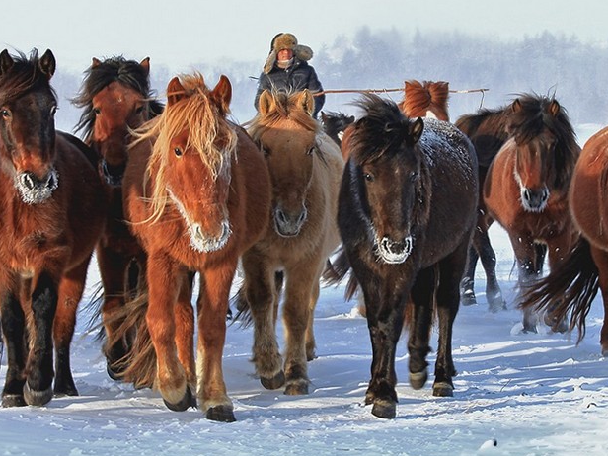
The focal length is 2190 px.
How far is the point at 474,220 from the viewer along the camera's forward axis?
17154mm

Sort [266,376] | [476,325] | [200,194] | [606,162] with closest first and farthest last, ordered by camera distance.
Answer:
1. [200,194]
2. [266,376]
3. [606,162]
4. [476,325]

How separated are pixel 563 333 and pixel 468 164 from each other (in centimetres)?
602

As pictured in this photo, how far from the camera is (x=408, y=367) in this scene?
1616 cm

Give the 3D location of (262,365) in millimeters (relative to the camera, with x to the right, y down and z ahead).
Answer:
(-304, 1000, 15954)

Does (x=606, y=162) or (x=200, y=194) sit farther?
(x=606, y=162)

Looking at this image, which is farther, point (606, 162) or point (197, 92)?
point (606, 162)

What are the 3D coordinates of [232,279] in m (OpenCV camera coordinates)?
(-0.46, 0.33, 14.15)

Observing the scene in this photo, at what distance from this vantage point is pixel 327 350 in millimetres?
20339

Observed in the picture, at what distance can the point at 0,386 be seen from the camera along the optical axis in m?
15.8

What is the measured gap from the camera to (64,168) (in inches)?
582

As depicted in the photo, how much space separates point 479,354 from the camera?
20029 mm

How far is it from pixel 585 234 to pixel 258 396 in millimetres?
4851

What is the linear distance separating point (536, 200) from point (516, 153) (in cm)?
81

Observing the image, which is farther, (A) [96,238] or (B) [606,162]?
(B) [606,162]

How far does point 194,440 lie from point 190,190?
194cm

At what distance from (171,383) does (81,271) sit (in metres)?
1.76

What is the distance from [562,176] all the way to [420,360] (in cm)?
794

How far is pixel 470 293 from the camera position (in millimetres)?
27671

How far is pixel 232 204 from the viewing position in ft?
45.8

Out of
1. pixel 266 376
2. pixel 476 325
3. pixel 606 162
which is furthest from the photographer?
pixel 476 325

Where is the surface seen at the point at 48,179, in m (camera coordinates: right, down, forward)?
(-1.59, -0.31, 13.76)

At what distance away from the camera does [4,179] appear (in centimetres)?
1421
